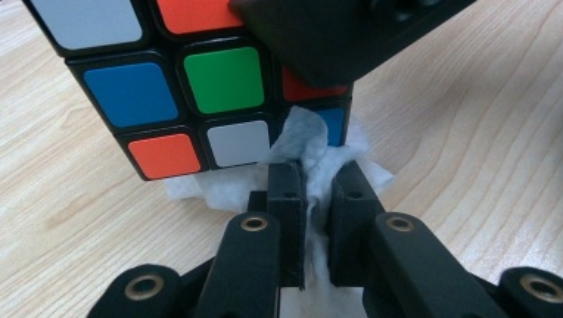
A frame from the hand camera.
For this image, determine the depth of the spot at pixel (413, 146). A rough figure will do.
15 centimetres
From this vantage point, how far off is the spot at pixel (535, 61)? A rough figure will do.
17 centimetres
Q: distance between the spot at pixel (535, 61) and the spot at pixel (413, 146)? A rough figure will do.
9 centimetres
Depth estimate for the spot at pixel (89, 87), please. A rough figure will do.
6 centimetres
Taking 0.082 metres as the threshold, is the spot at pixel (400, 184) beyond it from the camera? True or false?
True
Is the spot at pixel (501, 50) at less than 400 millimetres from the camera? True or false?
True
